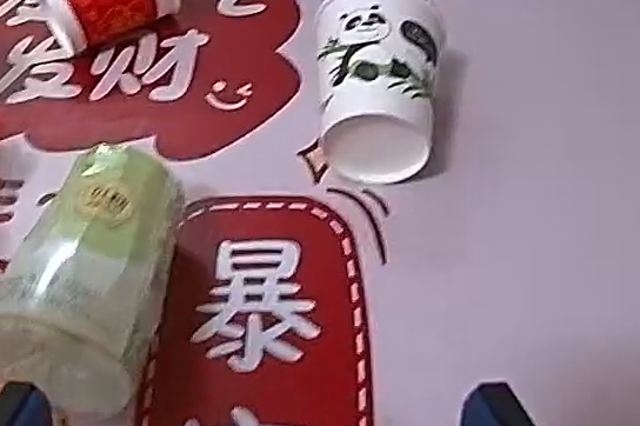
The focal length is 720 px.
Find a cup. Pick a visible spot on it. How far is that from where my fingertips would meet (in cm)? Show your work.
Where the fingertips would meet: at (262, 402), depth ≈ 12.9 cm
Cup: at (373, 32), depth ≈ 34.2 cm
Ahead = object depth - fingertip depth = 34.2 - 12.9 = 21.3 cm
Right of the fingertips ≈ 5.6 cm
Down from the fingertips ≈ -12.0 cm
Total distance = √(ahead² + right² + down²) = √(21.3² + 5.6² + (-12.0)²) = 25.1 cm
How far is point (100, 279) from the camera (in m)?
0.257
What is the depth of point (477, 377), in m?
0.281
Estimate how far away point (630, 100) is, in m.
0.391
